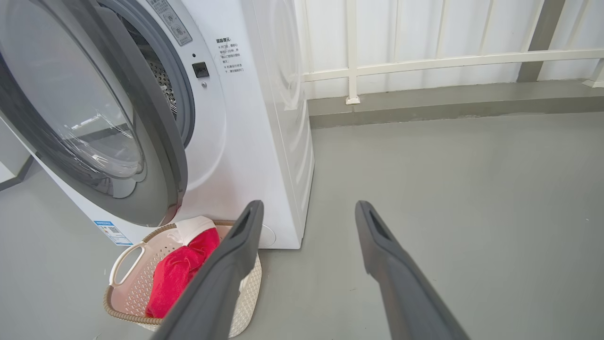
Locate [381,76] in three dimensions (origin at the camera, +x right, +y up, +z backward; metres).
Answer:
(0.449, 0.515, -1.287)

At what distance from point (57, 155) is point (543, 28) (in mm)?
1804

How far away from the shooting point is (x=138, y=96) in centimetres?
25.3

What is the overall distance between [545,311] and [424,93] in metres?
1.072

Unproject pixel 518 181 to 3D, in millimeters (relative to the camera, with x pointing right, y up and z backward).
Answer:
(670, -40, -690)

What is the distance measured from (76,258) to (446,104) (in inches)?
62.36

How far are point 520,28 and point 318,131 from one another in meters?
1.038

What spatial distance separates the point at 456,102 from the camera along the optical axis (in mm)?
1068

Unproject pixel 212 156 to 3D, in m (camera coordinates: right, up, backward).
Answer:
(-0.180, 0.026, -0.473)

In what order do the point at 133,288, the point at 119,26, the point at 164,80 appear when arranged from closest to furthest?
the point at 119,26 < the point at 164,80 < the point at 133,288

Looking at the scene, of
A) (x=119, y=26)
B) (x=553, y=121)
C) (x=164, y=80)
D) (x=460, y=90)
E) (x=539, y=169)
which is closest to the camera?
(x=119, y=26)

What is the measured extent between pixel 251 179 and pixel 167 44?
27.4cm

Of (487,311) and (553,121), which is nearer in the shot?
(487,311)

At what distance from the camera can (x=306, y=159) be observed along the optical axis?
2.428ft

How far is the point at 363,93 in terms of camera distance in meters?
1.355

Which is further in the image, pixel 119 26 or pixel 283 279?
pixel 283 279

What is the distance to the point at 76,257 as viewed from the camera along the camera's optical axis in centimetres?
74.2

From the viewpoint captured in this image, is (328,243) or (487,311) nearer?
(487,311)

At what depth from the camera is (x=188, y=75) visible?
1.286ft

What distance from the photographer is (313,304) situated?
0.502 m

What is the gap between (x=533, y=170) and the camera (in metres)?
0.717

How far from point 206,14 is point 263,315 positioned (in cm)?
56.7

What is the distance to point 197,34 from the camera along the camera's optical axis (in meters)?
0.347
